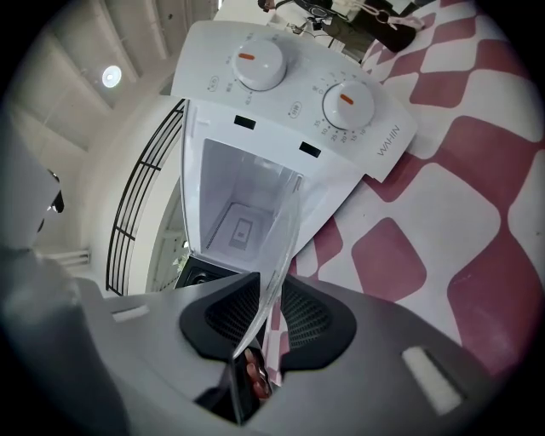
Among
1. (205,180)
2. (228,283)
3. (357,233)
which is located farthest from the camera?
(205,180)

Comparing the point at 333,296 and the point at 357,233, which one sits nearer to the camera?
the point at 333,296

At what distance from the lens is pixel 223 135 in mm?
123

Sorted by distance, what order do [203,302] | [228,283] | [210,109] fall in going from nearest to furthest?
[203,302]
[228,283]
[210,109]

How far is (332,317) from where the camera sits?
52 millimetres

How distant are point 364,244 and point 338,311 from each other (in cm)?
11.0

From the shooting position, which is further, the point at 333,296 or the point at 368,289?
the point at 368,289

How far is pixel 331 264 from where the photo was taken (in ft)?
0.580

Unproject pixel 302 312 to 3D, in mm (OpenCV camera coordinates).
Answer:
(21, 71, 79)

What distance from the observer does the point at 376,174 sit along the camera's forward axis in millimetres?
98

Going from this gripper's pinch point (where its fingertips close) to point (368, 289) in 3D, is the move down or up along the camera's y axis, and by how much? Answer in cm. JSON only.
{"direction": "down", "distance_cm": 2.8}

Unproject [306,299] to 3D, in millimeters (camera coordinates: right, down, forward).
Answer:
(22, 56, 76)

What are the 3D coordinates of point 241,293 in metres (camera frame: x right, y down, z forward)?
(-0.023, 0.057, 0.083)

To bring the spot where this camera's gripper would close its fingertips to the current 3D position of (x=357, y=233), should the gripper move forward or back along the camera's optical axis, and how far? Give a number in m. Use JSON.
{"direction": "forward", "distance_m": 0.045}

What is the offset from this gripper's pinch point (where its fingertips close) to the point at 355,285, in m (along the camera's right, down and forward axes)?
(0.103, 0.030, 0.019)

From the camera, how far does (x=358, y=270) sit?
0.424 feet

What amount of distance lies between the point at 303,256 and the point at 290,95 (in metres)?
0.264

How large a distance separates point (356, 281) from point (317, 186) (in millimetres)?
124

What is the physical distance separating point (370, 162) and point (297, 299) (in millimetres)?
127

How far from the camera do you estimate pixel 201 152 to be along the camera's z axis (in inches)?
5.42

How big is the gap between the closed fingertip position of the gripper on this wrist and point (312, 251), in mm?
159

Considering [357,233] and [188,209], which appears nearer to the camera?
[357,233]

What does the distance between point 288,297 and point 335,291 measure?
0.041 m

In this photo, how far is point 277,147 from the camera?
125 millimetres

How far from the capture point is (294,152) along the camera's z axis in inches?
4.96

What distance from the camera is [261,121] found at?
0.110 metres

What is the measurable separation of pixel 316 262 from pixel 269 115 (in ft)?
0.728
